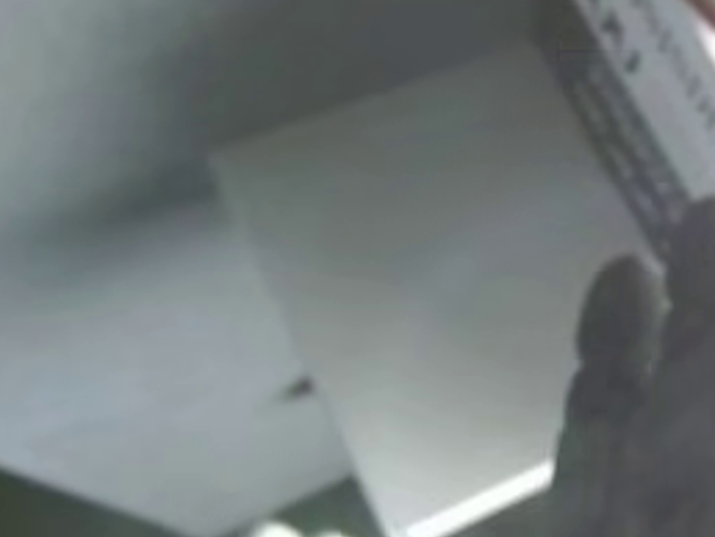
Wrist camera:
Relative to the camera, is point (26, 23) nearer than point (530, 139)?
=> Yes
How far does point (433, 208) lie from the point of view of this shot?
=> 0.373 m
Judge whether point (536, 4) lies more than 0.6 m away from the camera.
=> No
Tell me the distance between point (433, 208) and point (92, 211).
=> 0.131 m
